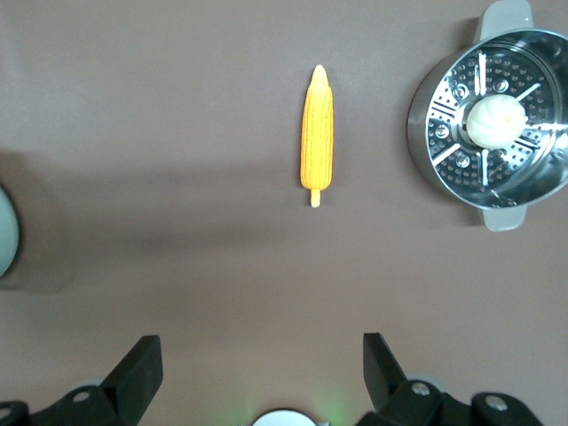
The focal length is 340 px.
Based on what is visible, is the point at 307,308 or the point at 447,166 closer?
the point at 447,166

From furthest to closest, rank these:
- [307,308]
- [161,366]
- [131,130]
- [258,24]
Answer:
[307,308], [131,130], [258,24], [161,366]

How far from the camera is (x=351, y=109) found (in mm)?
528

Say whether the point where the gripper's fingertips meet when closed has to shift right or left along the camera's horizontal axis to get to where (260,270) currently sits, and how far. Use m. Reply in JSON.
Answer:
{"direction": "left", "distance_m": 0.034}

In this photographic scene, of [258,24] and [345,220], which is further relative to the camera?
[345,220]

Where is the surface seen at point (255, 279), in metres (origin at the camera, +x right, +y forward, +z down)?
(-0.055, 0.604, 0.114)

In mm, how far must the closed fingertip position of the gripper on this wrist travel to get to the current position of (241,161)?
418

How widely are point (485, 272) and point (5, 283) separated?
0.852 meters

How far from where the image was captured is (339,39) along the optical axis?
1.647 ft

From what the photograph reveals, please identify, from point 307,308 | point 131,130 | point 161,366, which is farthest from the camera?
point 307,308

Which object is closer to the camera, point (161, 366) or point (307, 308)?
point (161, 366)

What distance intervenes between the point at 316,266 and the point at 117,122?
1.314ft

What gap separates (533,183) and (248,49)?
0.478 m

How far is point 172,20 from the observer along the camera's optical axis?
49.8 centimetres

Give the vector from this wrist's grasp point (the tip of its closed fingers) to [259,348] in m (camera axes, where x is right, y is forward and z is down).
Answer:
(-0.039, 0.476, 0.191)

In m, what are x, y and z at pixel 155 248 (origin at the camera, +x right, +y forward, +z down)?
(-0.225, 0.592, 0.060)

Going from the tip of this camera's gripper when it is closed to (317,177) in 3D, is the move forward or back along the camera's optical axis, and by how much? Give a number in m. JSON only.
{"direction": "forward", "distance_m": 0.355}

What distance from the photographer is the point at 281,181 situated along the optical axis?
0.559m

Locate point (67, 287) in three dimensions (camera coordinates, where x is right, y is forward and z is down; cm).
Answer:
(-39.4, 61.4, 13.1)

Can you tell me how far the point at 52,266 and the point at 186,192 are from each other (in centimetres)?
28.4

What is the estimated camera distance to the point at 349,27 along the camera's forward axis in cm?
49.7

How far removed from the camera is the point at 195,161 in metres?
0.552

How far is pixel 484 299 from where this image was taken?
23.91 inches

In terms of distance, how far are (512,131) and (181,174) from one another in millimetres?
505

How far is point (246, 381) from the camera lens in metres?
0.659

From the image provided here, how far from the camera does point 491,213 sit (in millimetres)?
504

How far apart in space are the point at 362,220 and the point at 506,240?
0.816 ft
